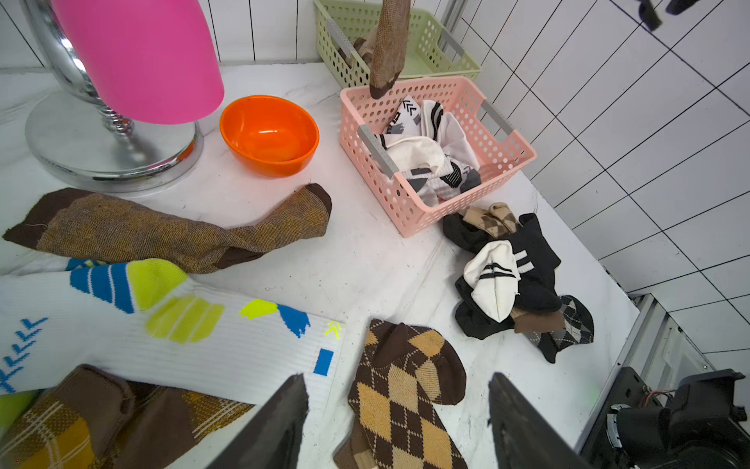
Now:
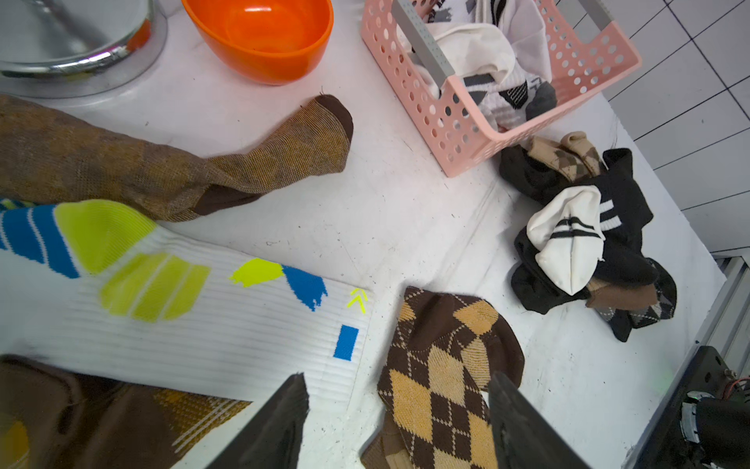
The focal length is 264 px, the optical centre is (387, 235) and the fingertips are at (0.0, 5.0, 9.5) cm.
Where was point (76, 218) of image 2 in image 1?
[140, 271]
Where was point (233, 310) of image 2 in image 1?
[240, 336]
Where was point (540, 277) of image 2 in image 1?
[476, 310]
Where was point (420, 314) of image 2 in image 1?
[381, 339]
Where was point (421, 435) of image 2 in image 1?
[382, 435]
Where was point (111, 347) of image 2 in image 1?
[153, 360]
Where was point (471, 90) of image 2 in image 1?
[415, 177]
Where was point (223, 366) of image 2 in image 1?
[231, 376]
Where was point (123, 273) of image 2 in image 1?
[162, 310]
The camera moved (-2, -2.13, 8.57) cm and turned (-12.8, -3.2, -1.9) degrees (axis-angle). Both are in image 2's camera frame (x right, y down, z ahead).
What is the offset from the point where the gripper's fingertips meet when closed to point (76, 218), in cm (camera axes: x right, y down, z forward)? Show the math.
In image 1: (140, 271)
Lens distortion: small
Without the rotation = (140, 271) rotated by (12.8, 3.2, 1.9) degrees = (167, 204)
Shift in x = 167 - 76 = 91 px
Pixels from centre = 167 - 387 = -220 px
Depth = (focal length * move right - pixels from centre * move ahead) / shift = (264 * (-2) - (-220) * 8.57) / 91 = (-528 - (-1885.4)) / 91 = 1357.4 / 91 = 14.9 cm
Right of the camera: about -17.7 cm
Down from the camera: about -0.9 cm
From the fingertips = (right, down, depth) - fingertips = (-17.7, -0.9, 14.9) - (0.0, 5.0, 9.5) = (-17.7, -5.9, 5.4) cm
Would the fingertips close on that exact spot? no
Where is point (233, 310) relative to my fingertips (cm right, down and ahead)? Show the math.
In image 1: (240, 336)
Lens distortion: small, but non-square pixels can throw off triangulation
Estimated depth: about 17.6 cm
Right of the camera: about -10.4 cm
Down from the camera: about 4.7 cm
From the fingertips = (right, down, depth) - fingertips = (-10.4, 4.7, 17.6) - (0.0, 5.0, 9.5) = (-10.4, -0.3, 8.1) cm
Would the fingertips close on that exact spot? no
